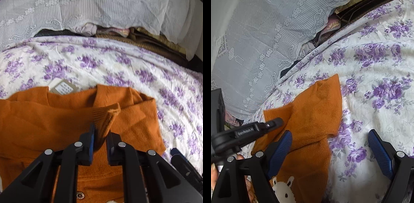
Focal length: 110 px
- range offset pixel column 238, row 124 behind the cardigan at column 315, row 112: 46.5 inches
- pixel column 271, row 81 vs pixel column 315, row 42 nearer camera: pixel column 315, row 42
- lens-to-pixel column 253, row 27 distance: 18.5 inches
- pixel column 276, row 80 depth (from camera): 27.4 inches
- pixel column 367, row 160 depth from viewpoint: 3.4 inches
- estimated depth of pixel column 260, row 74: 26.6 inches
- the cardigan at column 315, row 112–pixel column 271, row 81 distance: 24.1 inches
